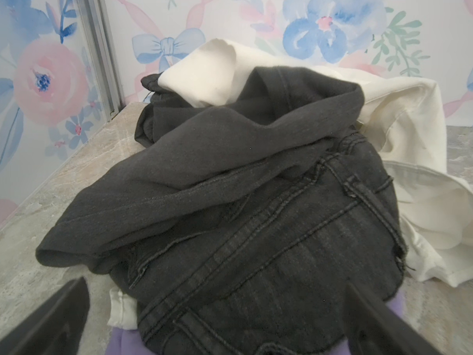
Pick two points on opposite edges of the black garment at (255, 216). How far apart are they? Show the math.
Physical span ≈ 20.1 cm
Edge pixels: (150, 349), (359, 87)
Span in the image = √((359 − 150)² + (349 − 87)²) = 335 px
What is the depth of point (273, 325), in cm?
15.5
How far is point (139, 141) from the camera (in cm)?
37.9
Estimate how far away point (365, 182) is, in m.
0.18
